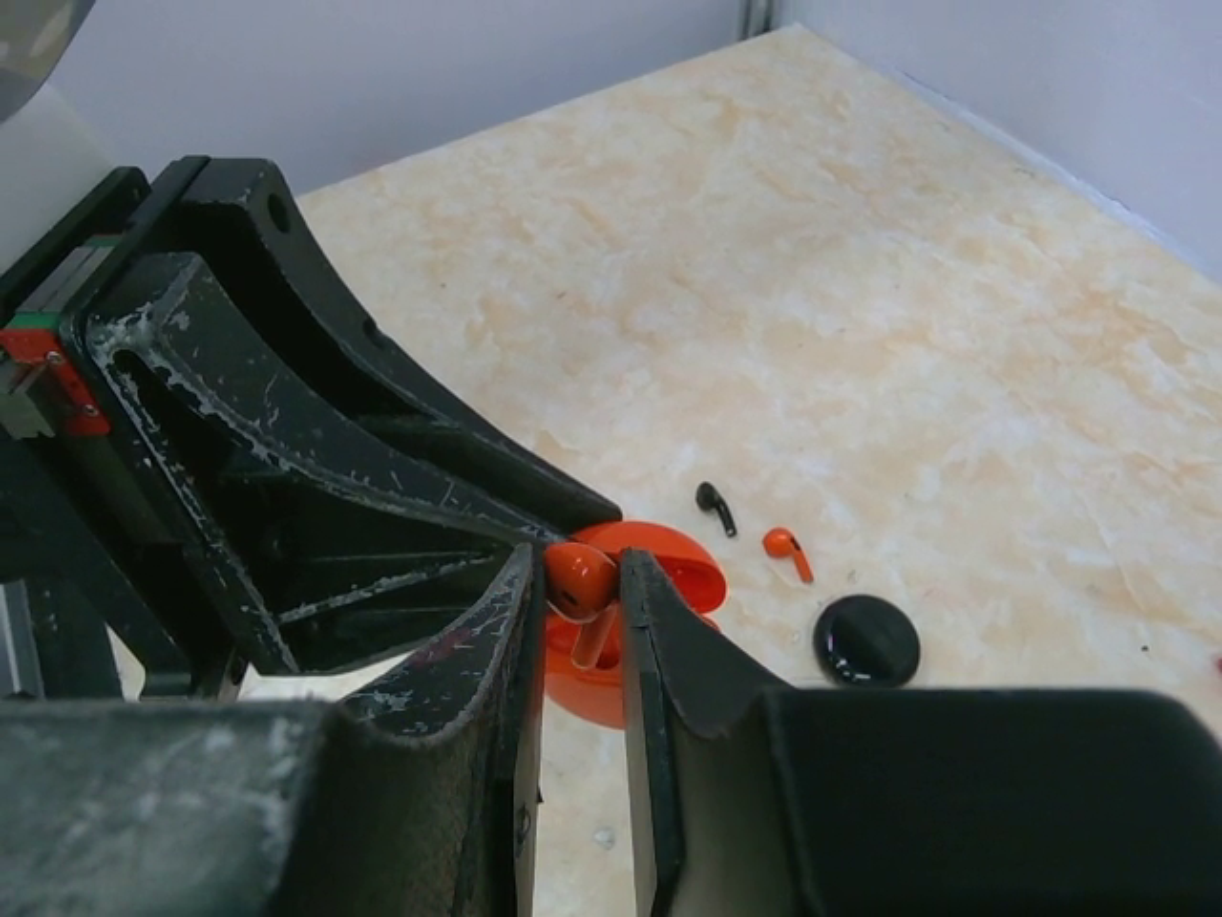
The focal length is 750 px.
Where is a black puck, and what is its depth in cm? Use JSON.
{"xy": [867, 644], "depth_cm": 34.5}
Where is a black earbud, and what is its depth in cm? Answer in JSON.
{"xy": [711, 501], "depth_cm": 40.2}
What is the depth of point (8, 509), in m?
0.134
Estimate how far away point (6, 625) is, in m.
0.373
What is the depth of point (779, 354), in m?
0.474
